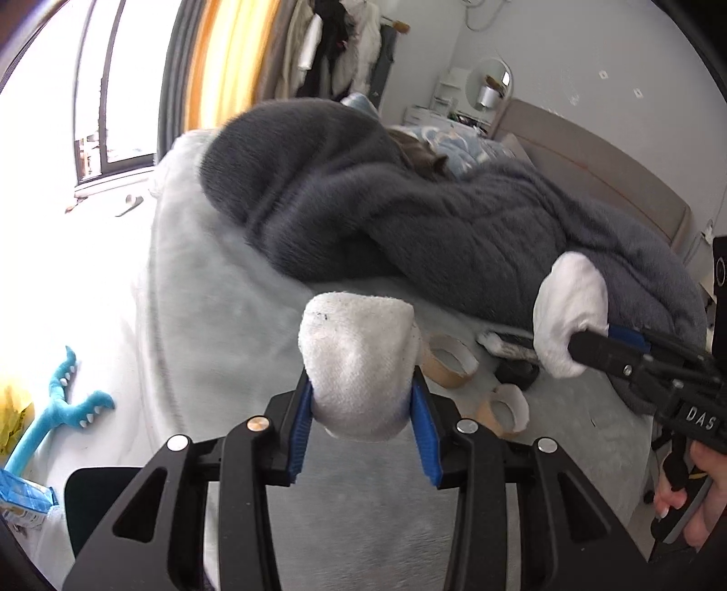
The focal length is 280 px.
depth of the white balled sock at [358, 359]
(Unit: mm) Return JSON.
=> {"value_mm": 96}
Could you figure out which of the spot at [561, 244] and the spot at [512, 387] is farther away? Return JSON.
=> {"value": "spot at [561, 244]"}
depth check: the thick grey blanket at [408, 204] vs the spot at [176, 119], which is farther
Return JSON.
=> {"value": "spot at [176, 119]"}
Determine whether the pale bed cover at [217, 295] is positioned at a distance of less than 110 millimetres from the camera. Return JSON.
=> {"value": false}
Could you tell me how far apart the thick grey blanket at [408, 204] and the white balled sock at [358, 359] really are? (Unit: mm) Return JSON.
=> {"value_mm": 176}
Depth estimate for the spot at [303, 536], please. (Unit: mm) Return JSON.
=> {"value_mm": 107}
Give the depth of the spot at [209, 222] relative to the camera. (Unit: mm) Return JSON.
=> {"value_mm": 313}
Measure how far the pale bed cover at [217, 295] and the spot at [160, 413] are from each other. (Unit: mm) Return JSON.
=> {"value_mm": 116}
